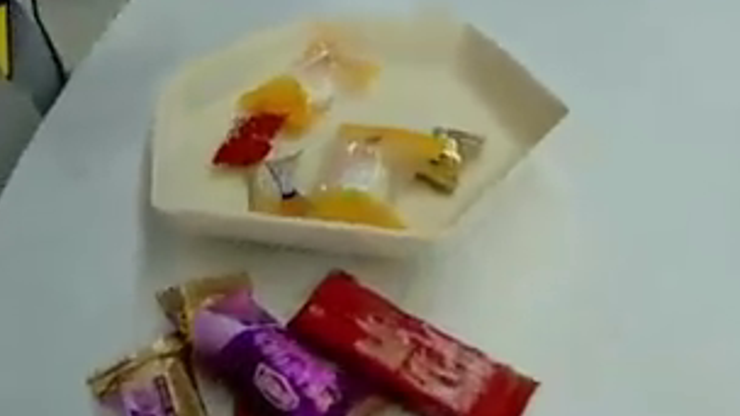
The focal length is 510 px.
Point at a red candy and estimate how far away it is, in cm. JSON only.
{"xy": [429, 370], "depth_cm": 16.0}
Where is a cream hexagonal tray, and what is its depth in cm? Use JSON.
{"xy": [449, 74], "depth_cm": 31.5}
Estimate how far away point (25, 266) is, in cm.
19.0
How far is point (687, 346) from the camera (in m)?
0.191
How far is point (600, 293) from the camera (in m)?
0.208
